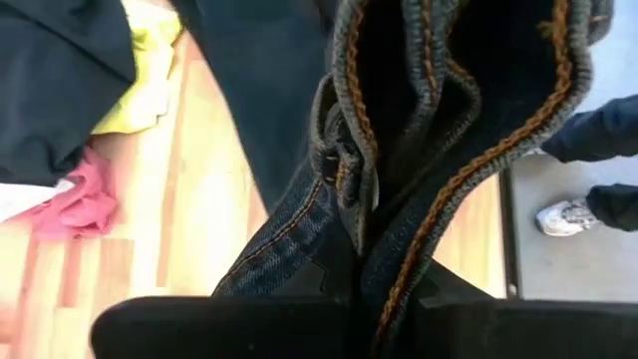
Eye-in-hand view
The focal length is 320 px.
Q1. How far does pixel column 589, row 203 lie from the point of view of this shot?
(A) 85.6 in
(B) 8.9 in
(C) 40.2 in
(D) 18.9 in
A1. C

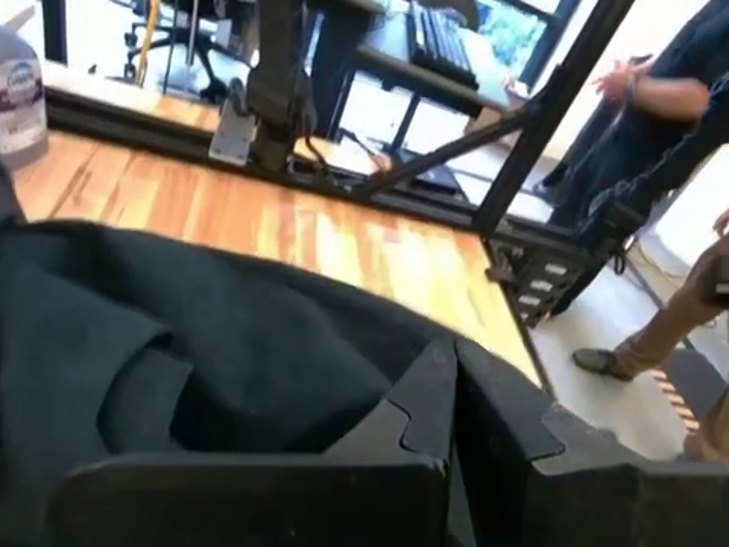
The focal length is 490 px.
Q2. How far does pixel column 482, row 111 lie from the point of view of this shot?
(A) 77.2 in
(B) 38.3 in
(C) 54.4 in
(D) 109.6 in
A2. B

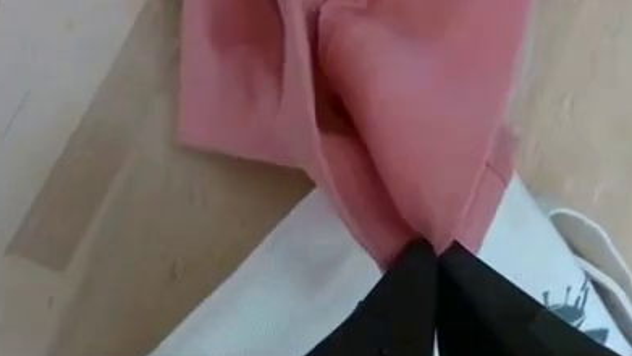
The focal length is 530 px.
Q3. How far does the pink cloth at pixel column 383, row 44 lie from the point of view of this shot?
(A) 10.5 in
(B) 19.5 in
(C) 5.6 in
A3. C

